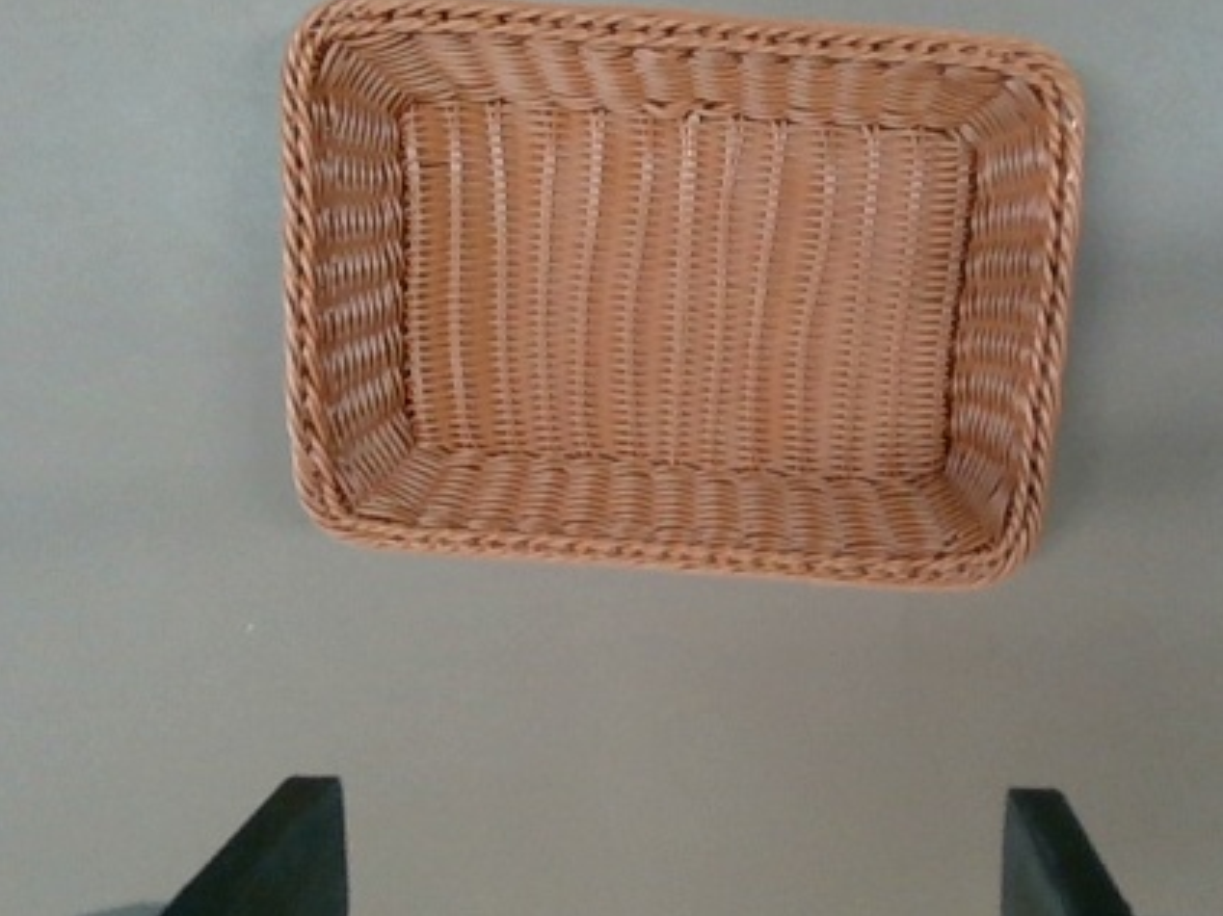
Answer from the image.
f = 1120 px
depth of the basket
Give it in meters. Roughly 0.551 m.
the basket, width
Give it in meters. Roughly 0.241 m.
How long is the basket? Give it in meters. Approximately 0.343 m.
